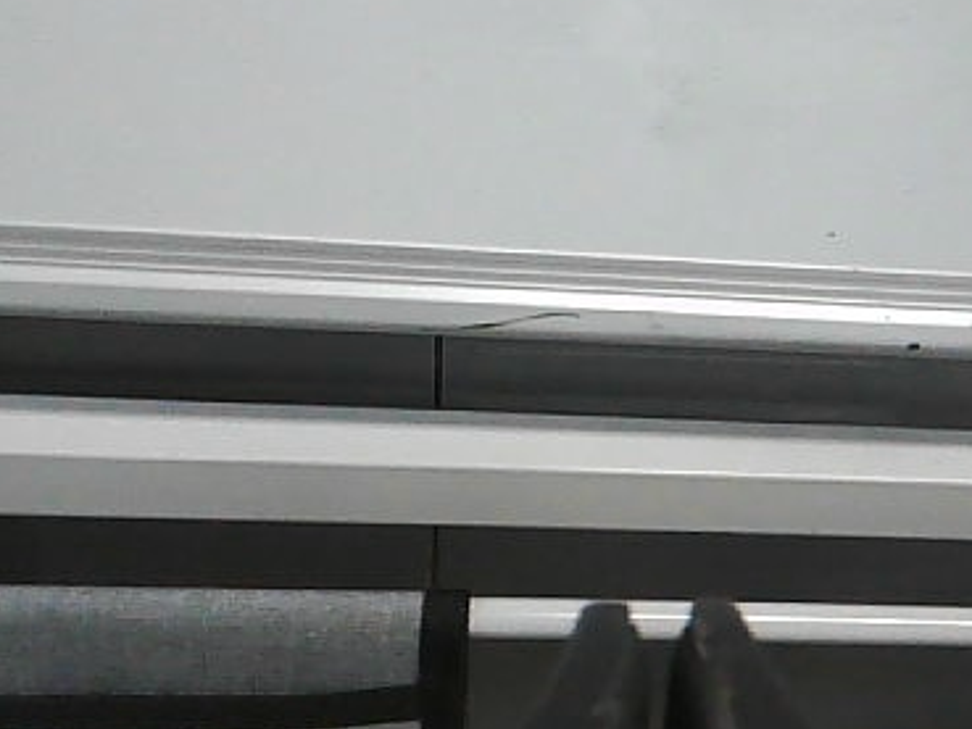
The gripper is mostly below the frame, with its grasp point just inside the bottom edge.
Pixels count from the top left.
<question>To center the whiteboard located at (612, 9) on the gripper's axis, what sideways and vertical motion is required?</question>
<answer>0.7 cm to the left / 4.3 cm up</answer>
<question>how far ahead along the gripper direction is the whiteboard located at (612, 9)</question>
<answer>14.5 cm</answer>
